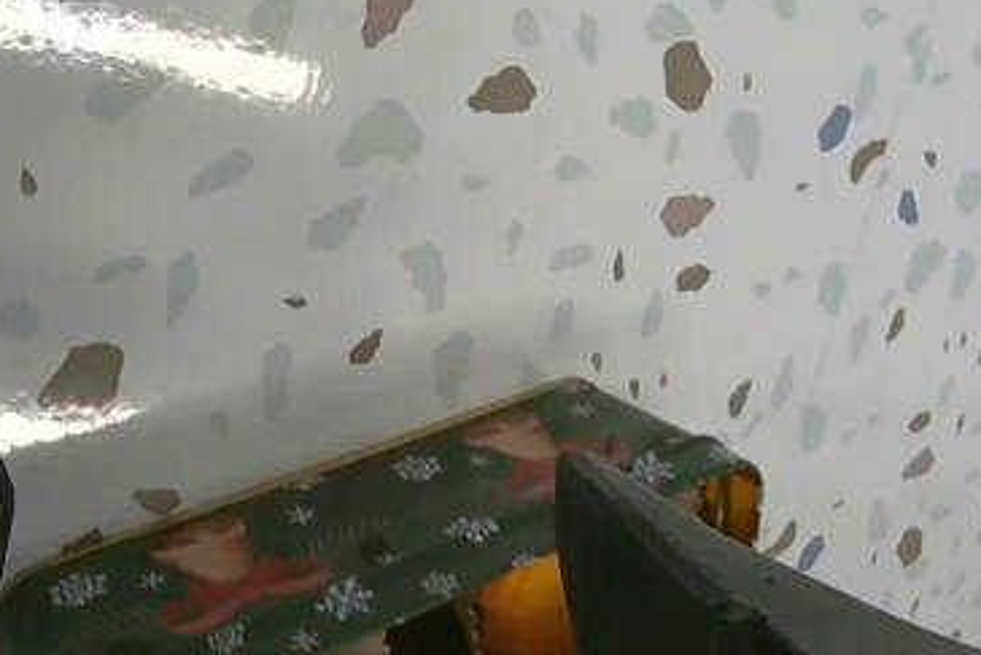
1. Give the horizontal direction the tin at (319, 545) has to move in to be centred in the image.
Right
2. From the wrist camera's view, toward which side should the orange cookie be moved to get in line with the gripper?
Left
